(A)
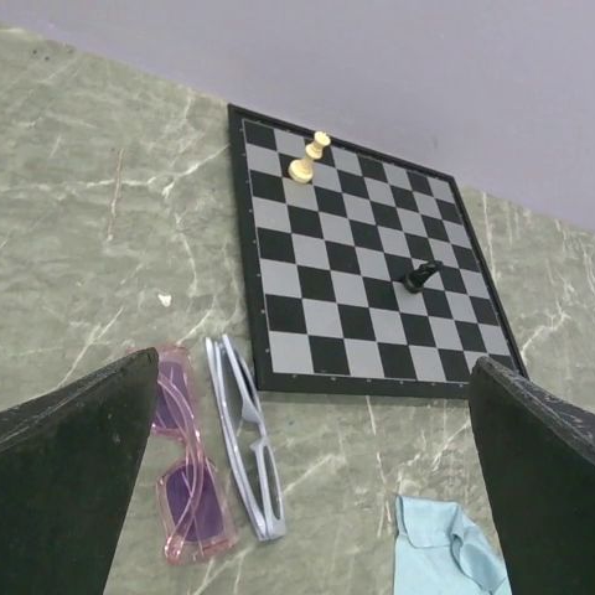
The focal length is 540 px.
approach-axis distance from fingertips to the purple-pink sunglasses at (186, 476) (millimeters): 53
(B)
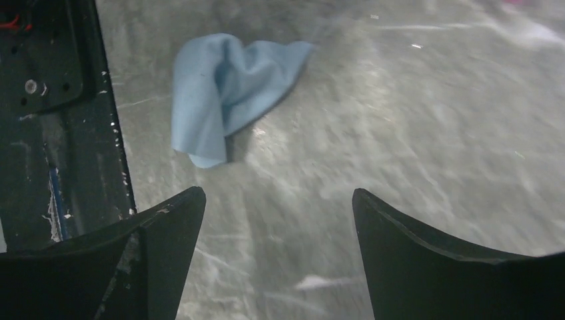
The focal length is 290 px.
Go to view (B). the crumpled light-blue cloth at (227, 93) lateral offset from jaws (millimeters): 30 left
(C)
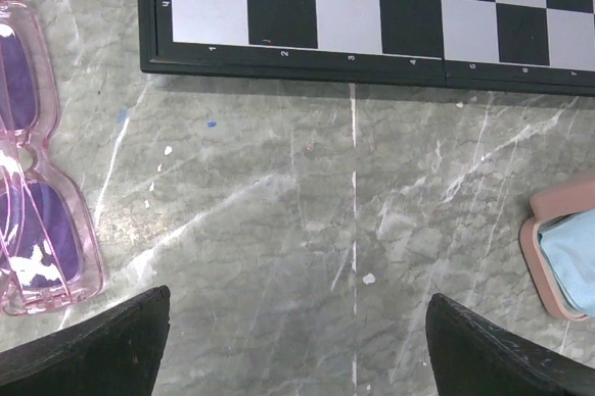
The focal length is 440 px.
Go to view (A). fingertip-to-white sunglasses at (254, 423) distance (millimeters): 275
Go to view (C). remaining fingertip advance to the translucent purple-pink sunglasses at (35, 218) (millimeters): 60
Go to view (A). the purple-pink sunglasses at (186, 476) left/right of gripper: left
